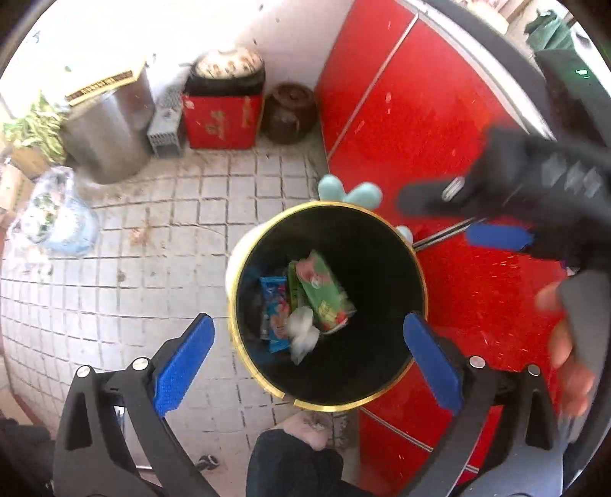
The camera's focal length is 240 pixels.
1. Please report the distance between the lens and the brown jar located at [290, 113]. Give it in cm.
72.1 cm
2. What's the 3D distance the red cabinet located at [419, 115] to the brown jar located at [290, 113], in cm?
53.2 cm
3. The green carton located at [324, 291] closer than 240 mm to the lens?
No
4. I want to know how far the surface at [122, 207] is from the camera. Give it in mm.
654 mm
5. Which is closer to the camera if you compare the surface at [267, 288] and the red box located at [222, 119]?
The surface at [267, 288]
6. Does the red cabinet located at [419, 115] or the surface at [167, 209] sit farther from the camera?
The surface at [167, 209]
